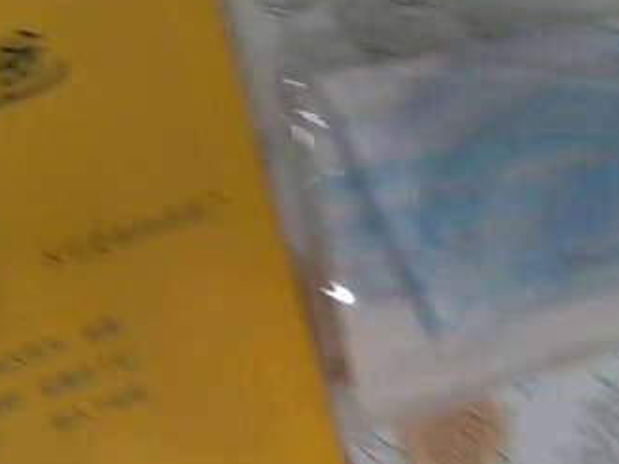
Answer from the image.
1. How far away from the viewer does the point at (x=510, y=33) sit?
17.9 centimeters
2. How far is it from the point at (x=510, y=33) over to the point at (x=523, y=42)?
0.4 centimeters
3. Estimate how far the point at (x=4, y=233) lies from the point at (x=324, y=377) in the physical scene.
7.7 centimeters
4. Length of the straight line joining the point at (x=103, y=326) and the point at (x=436, y=141)?
8.6 centimeters
5. How far does the camera sit from the point at (x=324, y=377)?
16.8 centimeters
